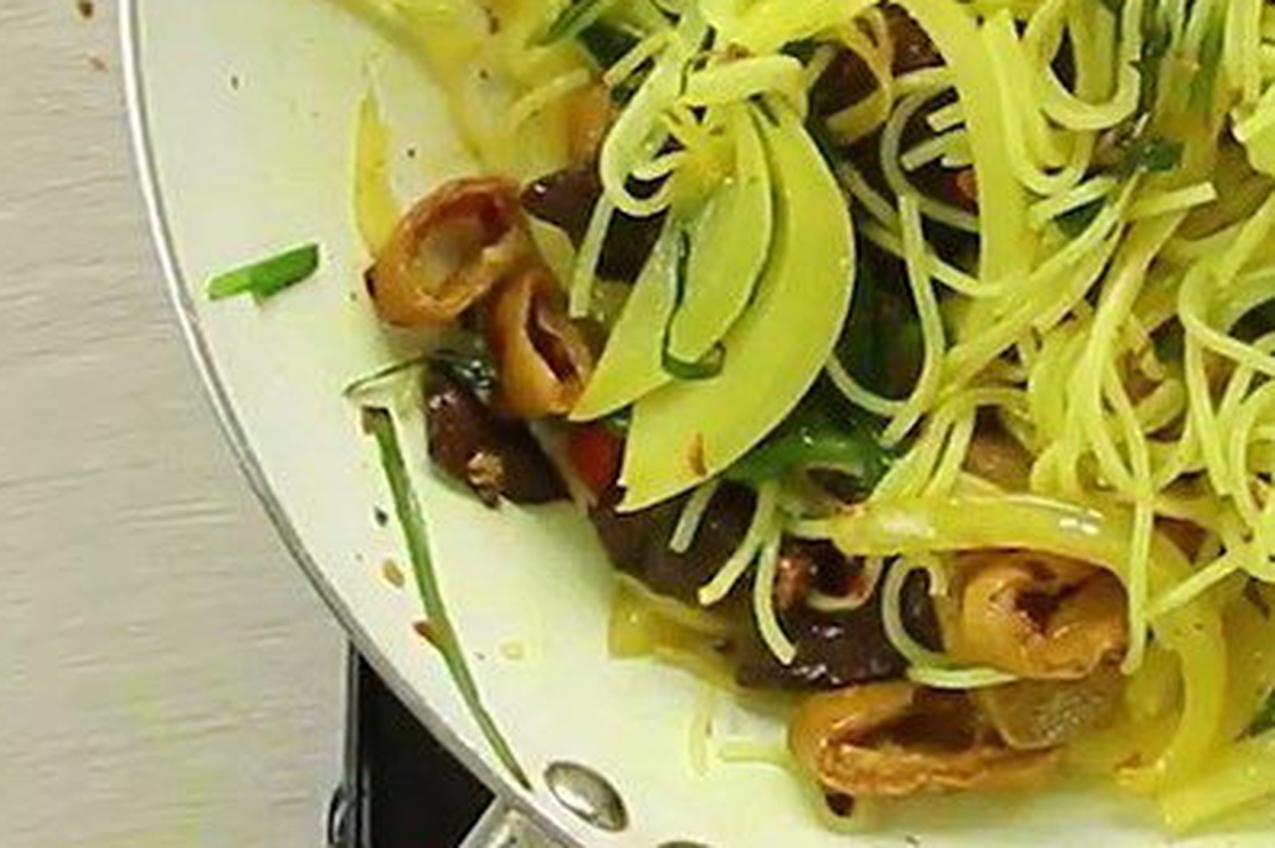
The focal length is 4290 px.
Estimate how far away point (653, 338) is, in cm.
53.0
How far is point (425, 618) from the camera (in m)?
0.515
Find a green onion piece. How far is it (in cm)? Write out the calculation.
Pixel: (431, 583)
Edge pixels: (370, 403), (515, 785)
Size in the image = sqrt((515 - 370)^2 + (785 - 403)^2) = 409 px
Physical size ≈ 5.0 cm
Distance from the camera = focal length * physical size / size in the image = 4290 * 5.0 / 409 = 52.4 cm
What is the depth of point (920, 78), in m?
0.538
